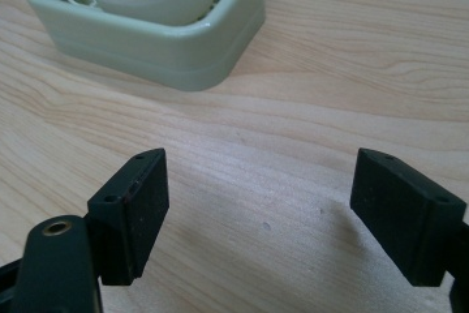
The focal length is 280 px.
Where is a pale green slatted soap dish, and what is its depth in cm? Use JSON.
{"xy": [175, 42], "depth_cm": 12.6}
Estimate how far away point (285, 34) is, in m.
0.167
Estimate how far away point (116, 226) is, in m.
0.066
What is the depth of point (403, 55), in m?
0.151
